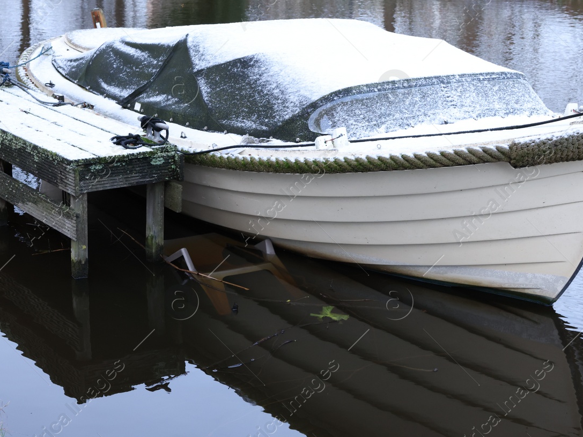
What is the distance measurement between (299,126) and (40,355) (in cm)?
252

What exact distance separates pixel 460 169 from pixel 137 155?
2.37m

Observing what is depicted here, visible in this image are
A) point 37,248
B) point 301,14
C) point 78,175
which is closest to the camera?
point 78,175

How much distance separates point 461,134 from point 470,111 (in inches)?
22.2

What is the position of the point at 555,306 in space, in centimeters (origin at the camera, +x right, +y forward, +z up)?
(197, 609, -66)

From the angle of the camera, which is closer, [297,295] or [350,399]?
[350,399]

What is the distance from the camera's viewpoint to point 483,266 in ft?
19.6

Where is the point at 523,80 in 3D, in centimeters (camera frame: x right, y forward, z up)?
(195, 680, 116)

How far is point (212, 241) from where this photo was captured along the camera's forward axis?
23.1ft

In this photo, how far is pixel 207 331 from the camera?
571 centimetres

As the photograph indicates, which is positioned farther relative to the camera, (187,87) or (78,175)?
(187,87)

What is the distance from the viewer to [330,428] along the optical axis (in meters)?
4.71

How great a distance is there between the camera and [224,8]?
19.2 meters

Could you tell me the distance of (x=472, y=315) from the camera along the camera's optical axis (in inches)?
235

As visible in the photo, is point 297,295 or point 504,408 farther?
point 297,295

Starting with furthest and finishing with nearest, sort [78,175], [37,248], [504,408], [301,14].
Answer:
[301,14], [37,248], [78,175], [504,408]

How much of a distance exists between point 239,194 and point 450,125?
173 cm

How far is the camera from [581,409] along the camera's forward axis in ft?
16.2

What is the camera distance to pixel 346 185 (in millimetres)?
5853

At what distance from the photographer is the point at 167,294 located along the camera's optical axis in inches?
244

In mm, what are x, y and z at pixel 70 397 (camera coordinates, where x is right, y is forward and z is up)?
(-1333, 4926, -1076)

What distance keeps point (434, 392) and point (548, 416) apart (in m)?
0.68

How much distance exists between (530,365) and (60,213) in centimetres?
356
